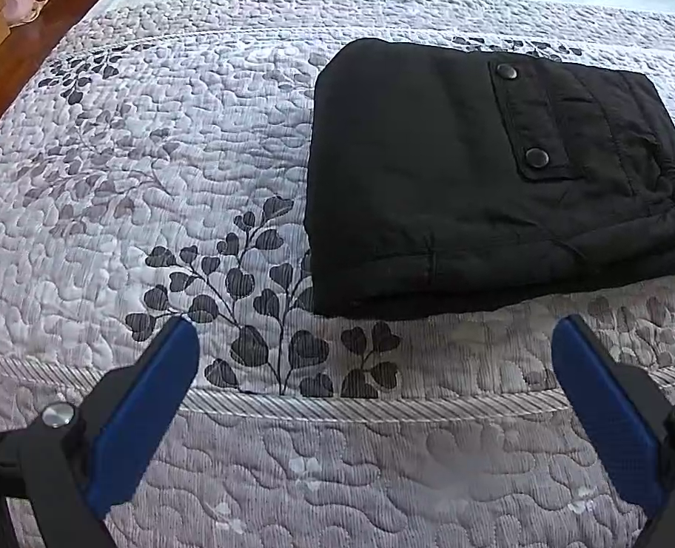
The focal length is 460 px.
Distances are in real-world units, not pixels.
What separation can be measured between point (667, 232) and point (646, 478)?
282 millimetres

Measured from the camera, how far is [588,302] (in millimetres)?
321

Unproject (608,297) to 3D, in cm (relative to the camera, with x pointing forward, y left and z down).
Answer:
(32.2, -21.6, 2.6)

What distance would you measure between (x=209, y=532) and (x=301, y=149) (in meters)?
0.331

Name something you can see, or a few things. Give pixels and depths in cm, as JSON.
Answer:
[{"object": "quilted bedspread", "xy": [166, 188], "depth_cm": 38.9}]

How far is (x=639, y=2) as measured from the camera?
630 millimetres

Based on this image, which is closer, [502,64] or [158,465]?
[158,465]

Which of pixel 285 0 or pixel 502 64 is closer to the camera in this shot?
pixel 502 64

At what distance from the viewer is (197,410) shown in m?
0.291

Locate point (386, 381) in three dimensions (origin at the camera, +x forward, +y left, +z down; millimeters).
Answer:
(300, -32, 73)

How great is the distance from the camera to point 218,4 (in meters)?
0.613

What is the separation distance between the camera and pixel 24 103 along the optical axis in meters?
0.498

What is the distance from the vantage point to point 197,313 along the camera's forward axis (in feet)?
1.058

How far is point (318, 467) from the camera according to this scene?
0.272 meters

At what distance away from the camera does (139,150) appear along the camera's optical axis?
0.420 metres

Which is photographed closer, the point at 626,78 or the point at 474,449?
the point at 474,449

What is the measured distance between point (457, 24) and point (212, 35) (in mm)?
354

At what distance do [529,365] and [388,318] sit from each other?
10.7 cm
